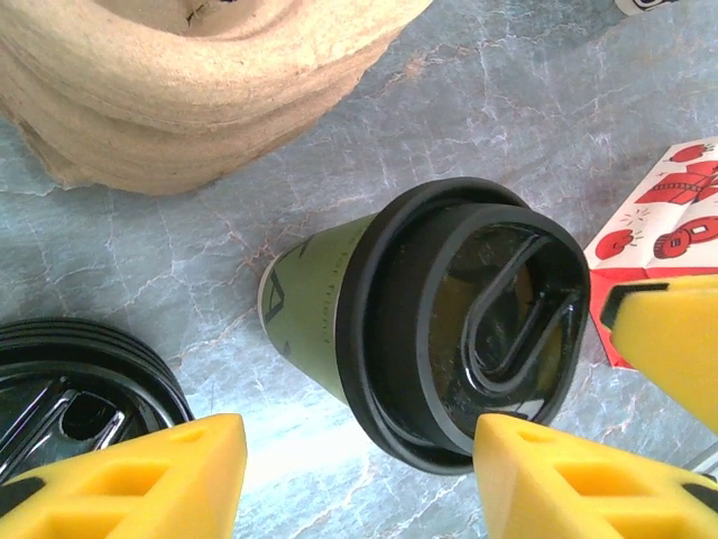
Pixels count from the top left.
How far off is the tabletop at x=504, y=112 from whoever took this picture, in centimetres?
About 30.3 centimetres
Judging from the image, how far is the spot at pixel x=399, y=100 from the pulp cup carriers at x=192, y=90, in centimetres?
About 19.6 centimetres
How much is the distance from the takeout coffee at x=320, y=325 to the spot at pixel x=487, y=421, in centimetres?
About 6.1 centimetres
